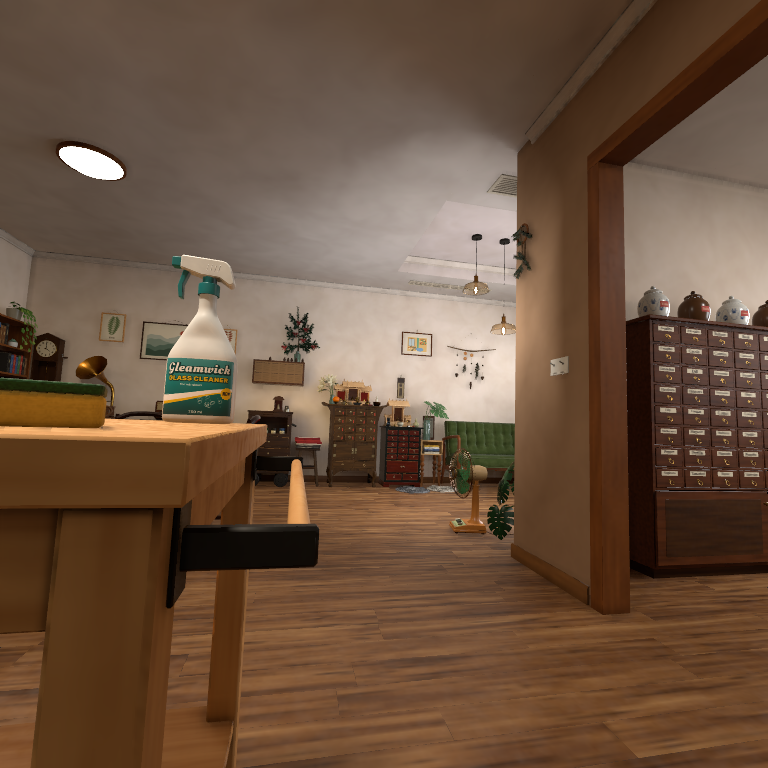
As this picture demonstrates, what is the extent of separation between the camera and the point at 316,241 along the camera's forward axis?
14.433 ft

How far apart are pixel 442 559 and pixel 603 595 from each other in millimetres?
922

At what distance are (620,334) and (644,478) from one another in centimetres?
96.5

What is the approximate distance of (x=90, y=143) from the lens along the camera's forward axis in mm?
2934

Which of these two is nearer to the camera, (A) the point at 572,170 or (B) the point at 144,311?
(A) the point at 572,170

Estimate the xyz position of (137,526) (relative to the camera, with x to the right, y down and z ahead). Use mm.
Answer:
(-130, 75, 218)

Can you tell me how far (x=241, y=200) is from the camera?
362.6cm

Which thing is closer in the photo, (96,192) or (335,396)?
(96,192)

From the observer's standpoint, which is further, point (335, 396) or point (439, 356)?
point (439, 356)

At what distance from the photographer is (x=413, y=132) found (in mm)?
2697

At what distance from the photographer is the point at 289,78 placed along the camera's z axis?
2307 millimetres

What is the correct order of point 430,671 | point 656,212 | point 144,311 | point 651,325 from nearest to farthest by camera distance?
1. point 430,671
2. point 651,325
3. point 656,212
4. point 144,311

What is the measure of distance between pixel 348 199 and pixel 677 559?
3438 millimetres

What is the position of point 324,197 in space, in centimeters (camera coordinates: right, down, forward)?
(-50.6, -158.7, 352.5)

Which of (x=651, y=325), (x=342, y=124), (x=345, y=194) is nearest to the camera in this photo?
(x=651, y=325)

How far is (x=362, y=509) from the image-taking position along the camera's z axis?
152.00 inches

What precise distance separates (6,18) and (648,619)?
161.97 inches

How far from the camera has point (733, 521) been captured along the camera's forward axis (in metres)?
2.408

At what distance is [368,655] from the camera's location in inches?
57.05

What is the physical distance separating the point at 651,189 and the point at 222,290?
4718 millimetres

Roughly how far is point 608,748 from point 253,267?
5.303 metres

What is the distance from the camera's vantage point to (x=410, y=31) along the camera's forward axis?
200.3cm

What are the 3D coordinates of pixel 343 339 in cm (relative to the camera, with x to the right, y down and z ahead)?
(-55.8, -61.3, 570.2)
